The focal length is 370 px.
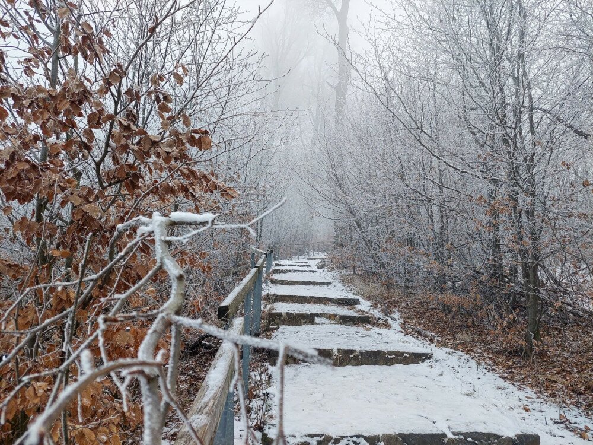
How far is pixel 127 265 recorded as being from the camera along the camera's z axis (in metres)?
2.44

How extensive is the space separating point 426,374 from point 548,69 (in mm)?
4435

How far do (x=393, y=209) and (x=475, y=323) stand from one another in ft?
8.70

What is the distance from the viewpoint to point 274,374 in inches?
161

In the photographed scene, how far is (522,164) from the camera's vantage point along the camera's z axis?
15.2 feet

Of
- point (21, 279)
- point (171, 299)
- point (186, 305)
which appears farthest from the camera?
point (186, 305)

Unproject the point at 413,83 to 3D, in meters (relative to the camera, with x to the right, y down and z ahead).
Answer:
(2.41, -2.85, 7.54)

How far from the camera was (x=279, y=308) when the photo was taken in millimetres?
6234

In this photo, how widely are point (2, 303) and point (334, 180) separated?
8.74 m

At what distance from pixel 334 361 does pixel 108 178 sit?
333 cm

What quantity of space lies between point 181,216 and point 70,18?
2434mm

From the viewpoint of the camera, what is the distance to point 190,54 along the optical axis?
177 inches

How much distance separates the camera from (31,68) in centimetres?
271

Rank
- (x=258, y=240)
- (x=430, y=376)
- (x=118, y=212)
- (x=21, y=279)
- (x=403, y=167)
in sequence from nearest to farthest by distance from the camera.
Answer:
1. (x=21, y=279)
2. (x=118, y=212)
3. (x=430, y=376)
4. (x=403, y=167)
5. (x=258, y=240)

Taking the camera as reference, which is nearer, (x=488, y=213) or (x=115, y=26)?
(x=115, y=26)

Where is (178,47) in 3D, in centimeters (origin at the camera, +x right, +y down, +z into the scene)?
(-145, -216, 452)

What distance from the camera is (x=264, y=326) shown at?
18.9 feet

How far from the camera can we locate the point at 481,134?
543cm

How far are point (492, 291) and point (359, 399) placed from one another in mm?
3460

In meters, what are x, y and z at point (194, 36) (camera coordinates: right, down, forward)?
(-0.90, -1.64, 3.23)

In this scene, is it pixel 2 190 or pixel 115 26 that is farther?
pixel 115 26

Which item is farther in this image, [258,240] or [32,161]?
[258,240]

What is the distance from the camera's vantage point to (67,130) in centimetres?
245
